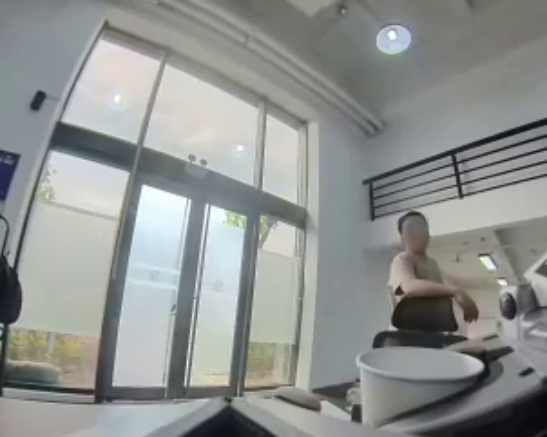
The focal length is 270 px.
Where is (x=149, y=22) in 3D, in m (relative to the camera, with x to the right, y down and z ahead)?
(-1.426, -2.528, 2.904)

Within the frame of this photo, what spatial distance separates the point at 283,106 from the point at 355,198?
6.111 ft

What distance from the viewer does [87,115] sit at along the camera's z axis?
8.089ft

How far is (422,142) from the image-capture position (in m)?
4.217

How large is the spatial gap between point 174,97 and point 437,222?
3.812 meters

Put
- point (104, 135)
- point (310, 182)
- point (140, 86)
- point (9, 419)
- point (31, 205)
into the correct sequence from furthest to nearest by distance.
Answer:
1. point (310, 182)
2. point (140, 86)
3. point (104, 135)
4. point (31, 205)
5. point (9, 419)

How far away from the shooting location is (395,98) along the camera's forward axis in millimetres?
4841

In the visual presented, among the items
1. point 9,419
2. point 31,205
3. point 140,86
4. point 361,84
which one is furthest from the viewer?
point 361,84

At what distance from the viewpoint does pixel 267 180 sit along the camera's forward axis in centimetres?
380.7

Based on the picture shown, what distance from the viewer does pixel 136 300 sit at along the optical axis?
7.672 feet

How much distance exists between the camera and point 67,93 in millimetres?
2267

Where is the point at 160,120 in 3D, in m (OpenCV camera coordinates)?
(-1.279, -1.184, 2.982)

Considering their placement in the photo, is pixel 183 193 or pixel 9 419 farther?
pixel 183 193

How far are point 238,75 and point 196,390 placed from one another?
4.114m

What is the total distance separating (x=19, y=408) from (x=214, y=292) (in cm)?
258.8

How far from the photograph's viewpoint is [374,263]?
14.608ft

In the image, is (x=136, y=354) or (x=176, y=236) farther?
(x=176, y=236)

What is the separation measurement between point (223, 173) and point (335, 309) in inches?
92.64

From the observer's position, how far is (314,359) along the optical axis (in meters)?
3.218

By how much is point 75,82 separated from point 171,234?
204.9 centimetres

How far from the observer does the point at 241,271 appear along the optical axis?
10.415ft

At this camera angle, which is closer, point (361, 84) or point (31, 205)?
point (31, 205)

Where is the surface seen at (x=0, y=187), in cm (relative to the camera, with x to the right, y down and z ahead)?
(-216.8, -34.4, 157.0)
